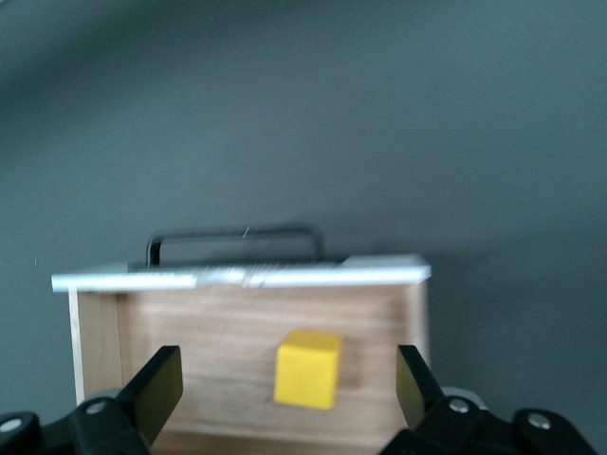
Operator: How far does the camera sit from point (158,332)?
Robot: 37.0cm.
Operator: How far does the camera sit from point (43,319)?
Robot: 51.4cm.
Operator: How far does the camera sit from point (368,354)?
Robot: 33.8cm.
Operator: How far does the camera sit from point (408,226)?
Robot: 43.4cm.
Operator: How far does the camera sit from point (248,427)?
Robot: 36.4cm.
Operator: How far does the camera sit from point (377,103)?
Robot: 42.7cm.
